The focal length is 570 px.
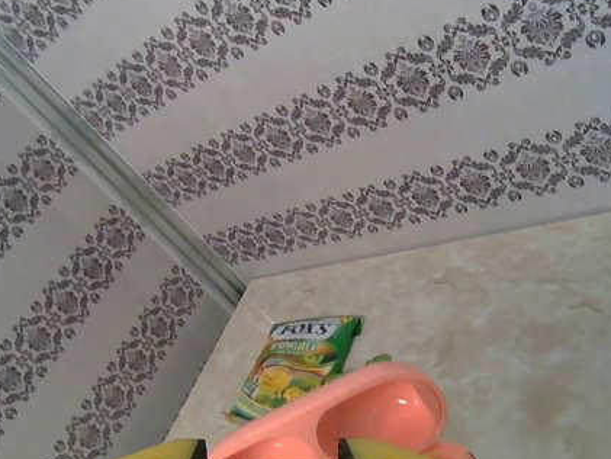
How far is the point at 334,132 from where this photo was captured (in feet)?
2.067

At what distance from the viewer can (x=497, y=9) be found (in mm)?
473

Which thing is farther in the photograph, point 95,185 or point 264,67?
point 95,185

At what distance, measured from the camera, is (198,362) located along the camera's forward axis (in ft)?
2.870

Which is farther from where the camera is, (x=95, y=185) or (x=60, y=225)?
(x=95, y=185)

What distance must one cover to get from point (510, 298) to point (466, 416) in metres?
0.129

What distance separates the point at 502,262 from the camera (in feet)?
1.977

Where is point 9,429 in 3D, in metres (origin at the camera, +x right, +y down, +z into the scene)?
(-0.355, 0.239, 0.652)

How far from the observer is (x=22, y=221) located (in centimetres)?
71.1

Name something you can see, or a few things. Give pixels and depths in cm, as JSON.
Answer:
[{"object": "open case", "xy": [388, 411], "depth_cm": 12.6}]

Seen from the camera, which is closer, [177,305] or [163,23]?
[163,23]

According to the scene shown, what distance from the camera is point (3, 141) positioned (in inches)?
28.02

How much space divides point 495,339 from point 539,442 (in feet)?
0.375

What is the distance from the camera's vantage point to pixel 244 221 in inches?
31.85

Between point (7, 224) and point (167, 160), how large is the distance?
0.219 metres

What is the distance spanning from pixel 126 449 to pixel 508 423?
523mm

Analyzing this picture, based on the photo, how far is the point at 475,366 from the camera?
0.529 m

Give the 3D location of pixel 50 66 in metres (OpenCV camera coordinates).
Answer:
(-0.327, -0.209, 0.717)
